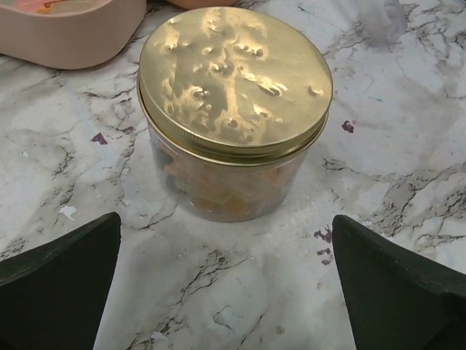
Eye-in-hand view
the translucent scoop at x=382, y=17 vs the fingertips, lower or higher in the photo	higher
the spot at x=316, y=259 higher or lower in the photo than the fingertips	lower
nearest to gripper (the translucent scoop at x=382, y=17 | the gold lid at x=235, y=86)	the gold lid
